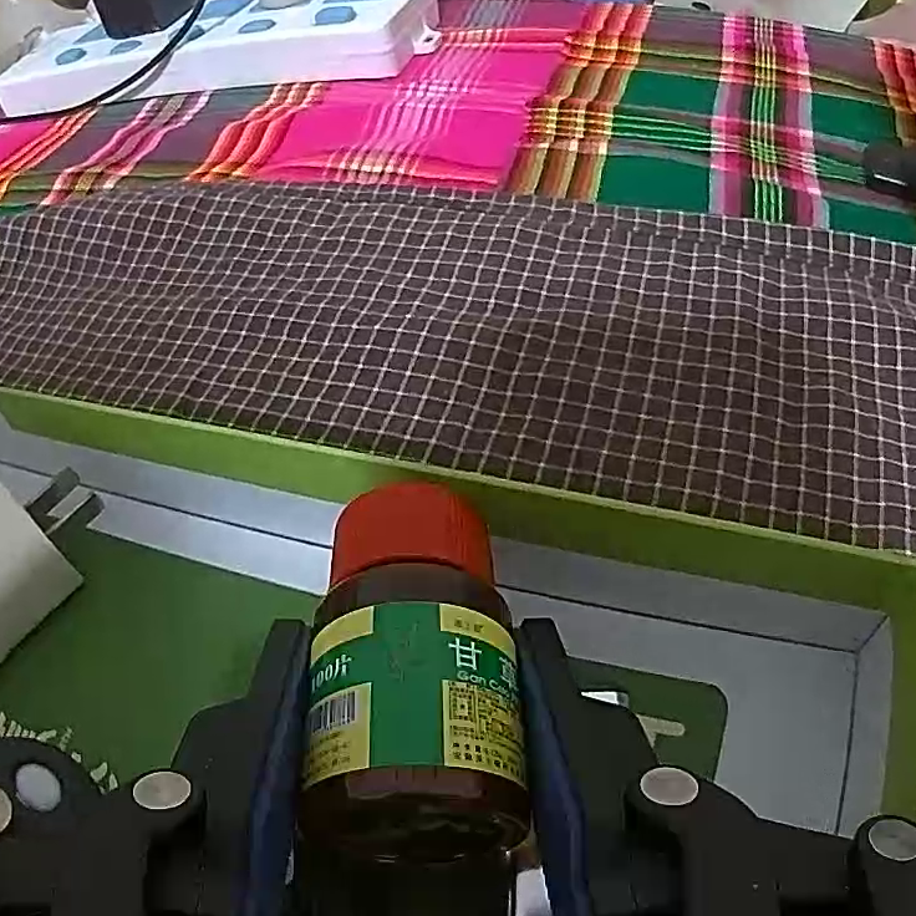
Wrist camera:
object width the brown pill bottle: 1.1 in.
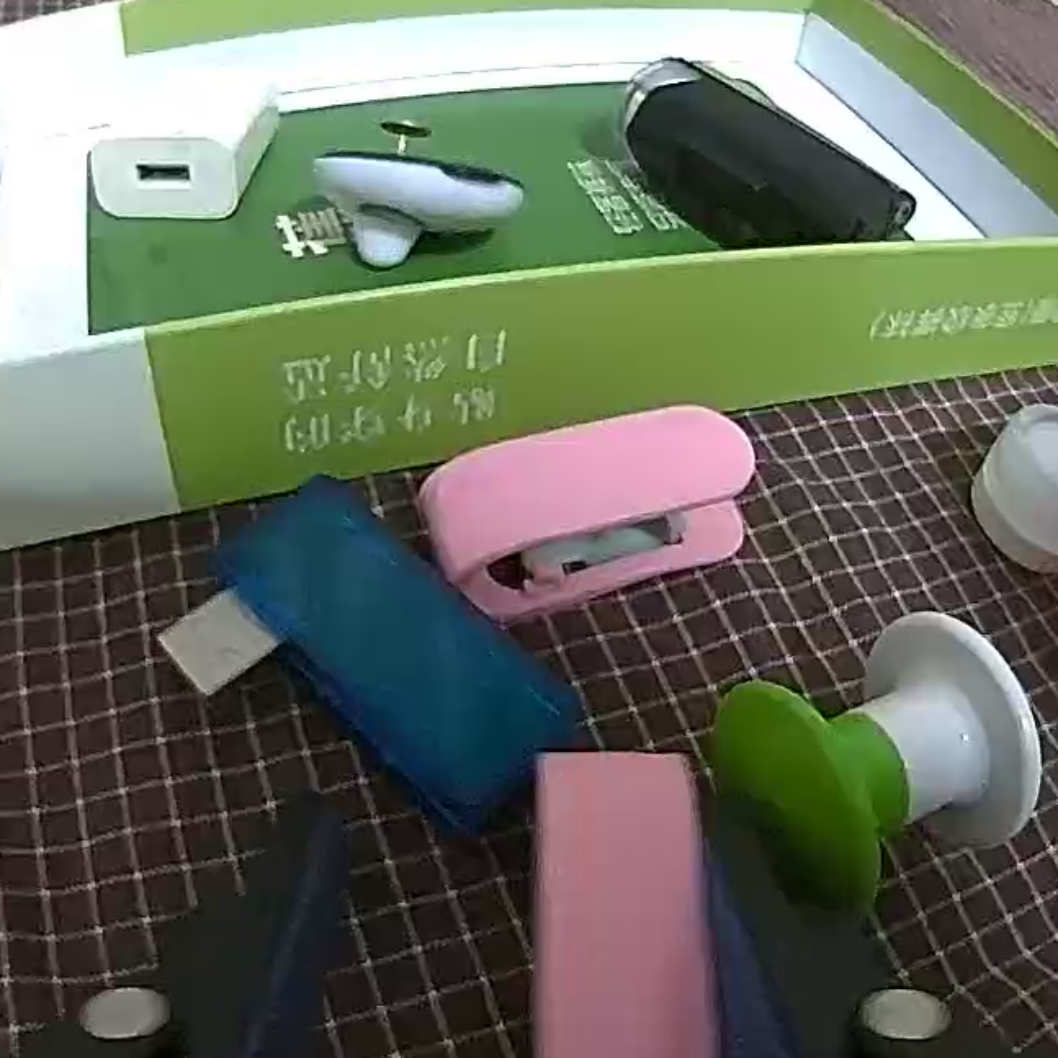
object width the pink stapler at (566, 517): 1.0 in.
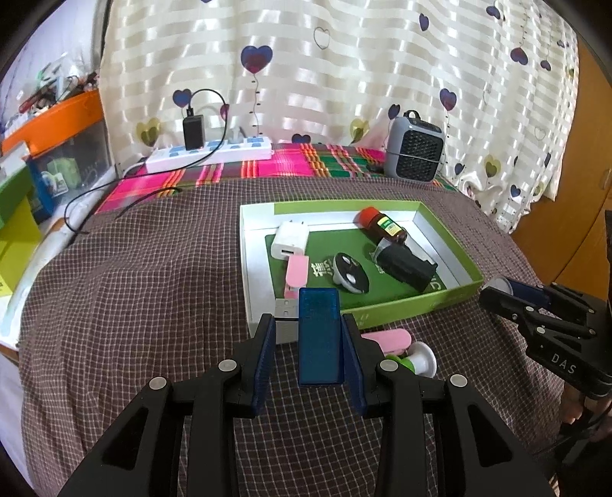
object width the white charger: 1.3 in.
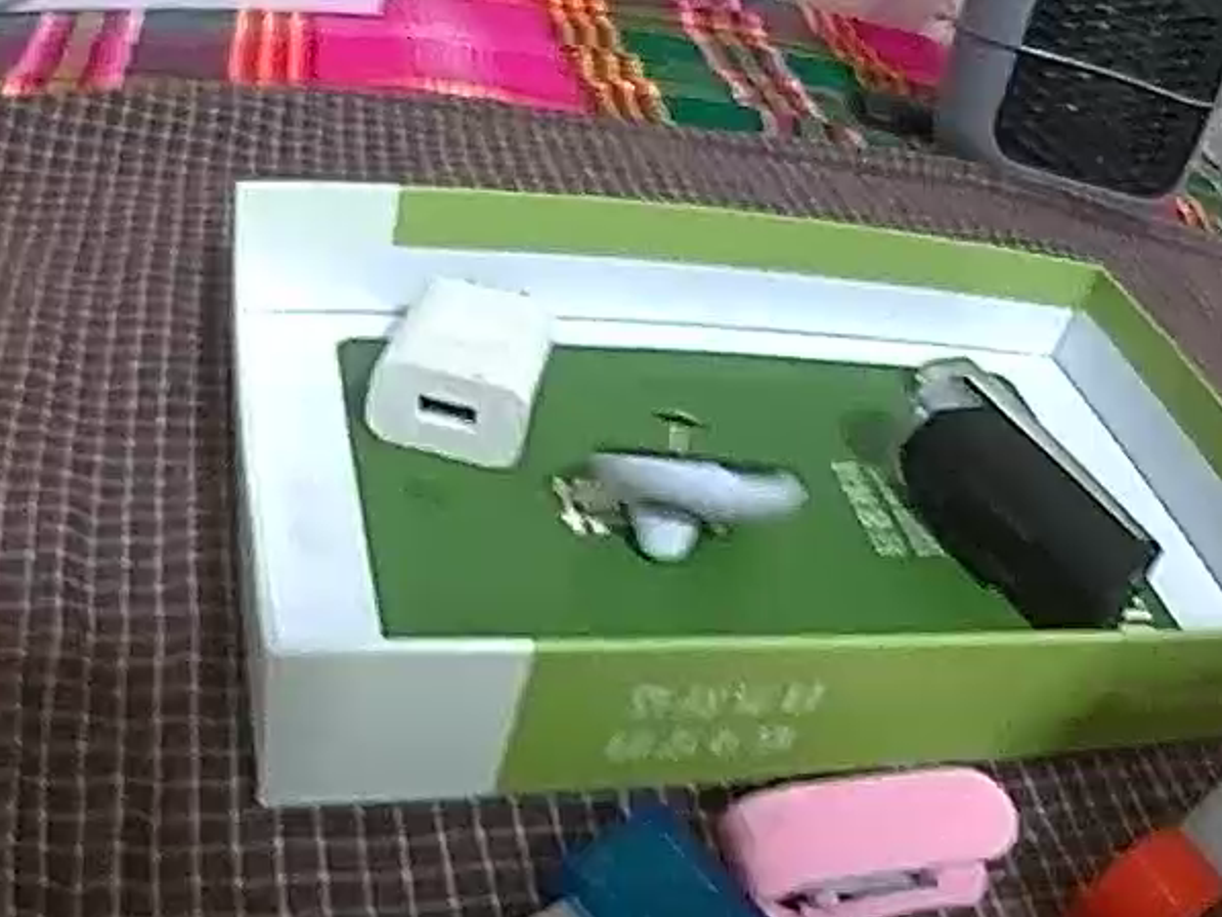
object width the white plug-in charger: 1.2 in.
